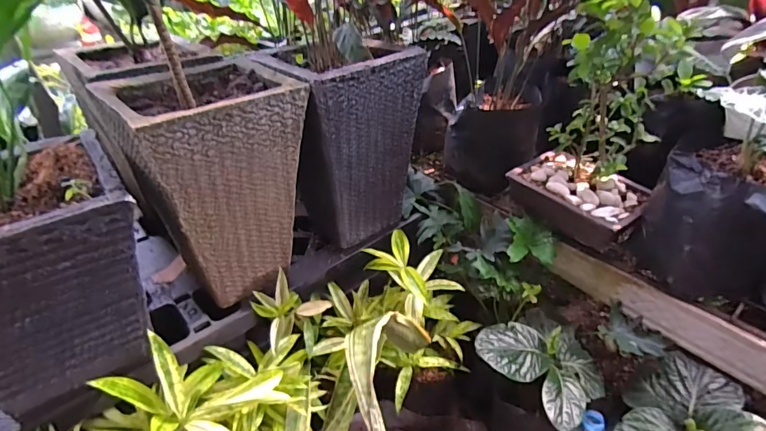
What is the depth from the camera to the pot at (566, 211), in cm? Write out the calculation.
Opposite edges: (512, 169), (630, 224)
Actual span parallel to the image plane ≈ 25.6 cm
Span in the image = √((630 - 512)² + (224 - 169)²) = 130 px
Focal length ≈ 440 px
Depth = focal length × actual span / span in the image = 440 × 25.6 / 130 = 86.6 cm
